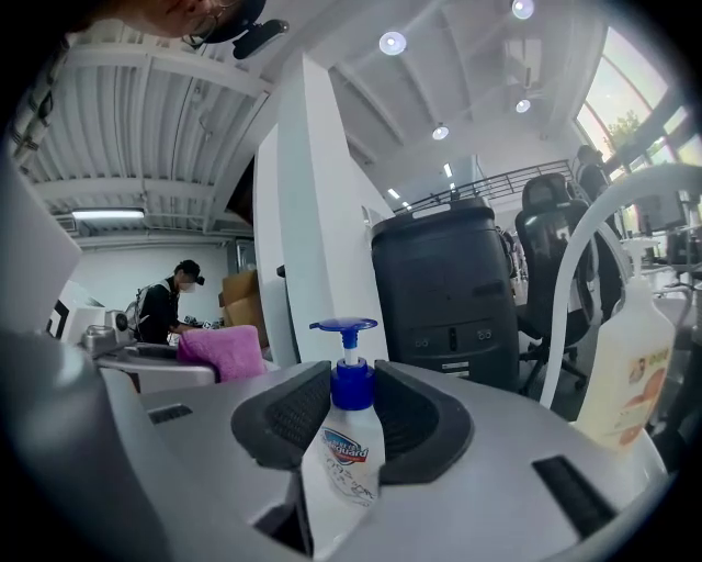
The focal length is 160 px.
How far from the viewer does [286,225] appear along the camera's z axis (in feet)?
1.741

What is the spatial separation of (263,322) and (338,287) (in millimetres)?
1223

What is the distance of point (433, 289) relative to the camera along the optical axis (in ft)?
1.831

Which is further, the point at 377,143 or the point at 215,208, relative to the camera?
the point at 377,143

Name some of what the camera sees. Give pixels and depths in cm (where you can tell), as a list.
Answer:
- dispenser (351, 445)
- cloth (222, 353): 10.6 cm

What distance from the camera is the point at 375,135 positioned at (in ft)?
13.510

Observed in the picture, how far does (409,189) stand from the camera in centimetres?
550.2

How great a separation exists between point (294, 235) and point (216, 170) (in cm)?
241.0

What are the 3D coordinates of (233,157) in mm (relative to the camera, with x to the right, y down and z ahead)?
(-1295, -1337, 1336)

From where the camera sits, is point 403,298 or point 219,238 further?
point 219,238

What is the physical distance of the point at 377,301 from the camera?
1.957 feet

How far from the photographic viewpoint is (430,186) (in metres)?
5.220

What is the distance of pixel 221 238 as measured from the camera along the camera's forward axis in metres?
2.831

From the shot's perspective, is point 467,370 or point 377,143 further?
point 377,143

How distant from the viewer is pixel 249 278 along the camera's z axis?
4.115 feet

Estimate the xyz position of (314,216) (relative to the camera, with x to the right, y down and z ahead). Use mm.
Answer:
(-105, -177, 445)

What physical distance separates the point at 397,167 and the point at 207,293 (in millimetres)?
6723

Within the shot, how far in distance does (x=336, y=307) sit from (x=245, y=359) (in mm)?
310
